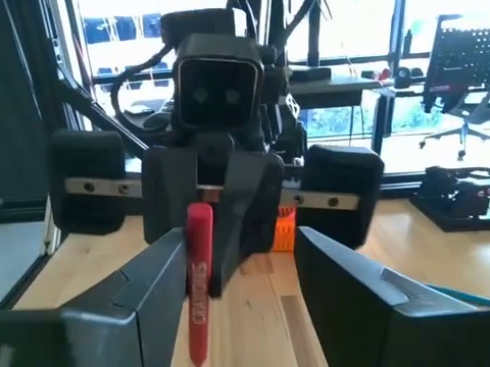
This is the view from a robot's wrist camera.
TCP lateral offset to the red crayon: 0.015 m left.
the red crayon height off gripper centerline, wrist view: 0.011 m up.
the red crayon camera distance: 0.102 m.
